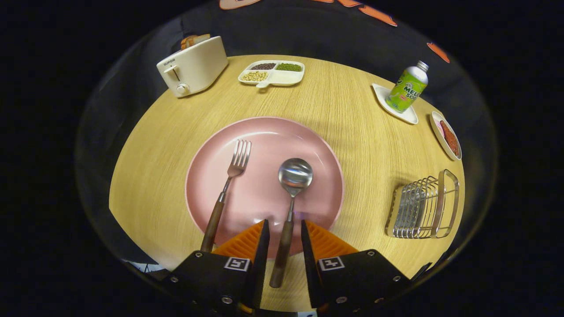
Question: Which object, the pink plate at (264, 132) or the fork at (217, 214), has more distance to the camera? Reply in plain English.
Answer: Of the pink plate at (264, 132) and the fork at (217, 214), the one sitting further away is the pink plate.

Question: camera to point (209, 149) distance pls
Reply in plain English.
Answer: In this image, the depth of point (209, 149) is roughly 185 millimeters.

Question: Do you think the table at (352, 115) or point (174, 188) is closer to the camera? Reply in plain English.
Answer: Of the table at (352, 115) and point (174, 188), the camera is closer to point (174, 188).

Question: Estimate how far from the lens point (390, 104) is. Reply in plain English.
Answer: From where the picture was taken, point (390, 104) is about 255 millimeters away.

